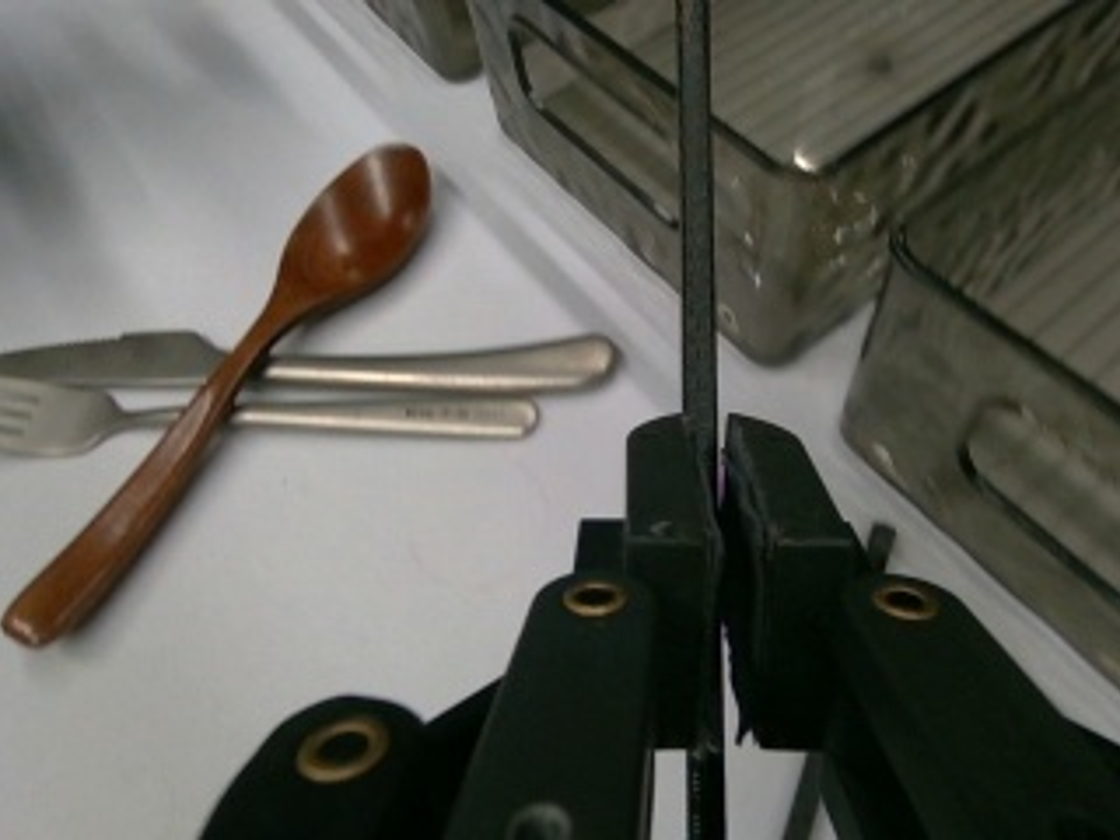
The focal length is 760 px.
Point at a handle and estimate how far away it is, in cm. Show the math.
Location: (561, 365)
Edge pixels: (285, 383), (614, 360)
Size in pixels = √((614 − 285)² + (383 − 360)²) = 330 px
Actual size ≈ 10.0 cm
Distance = focal length × actual size ÷ size in pixels = 760 × 10.0 ÷ 330 = 23.0 cm
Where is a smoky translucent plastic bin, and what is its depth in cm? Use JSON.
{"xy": [1090, 421], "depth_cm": 13.3}
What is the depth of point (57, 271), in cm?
26.9
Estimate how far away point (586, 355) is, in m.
0.227
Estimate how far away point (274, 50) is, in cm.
32.3
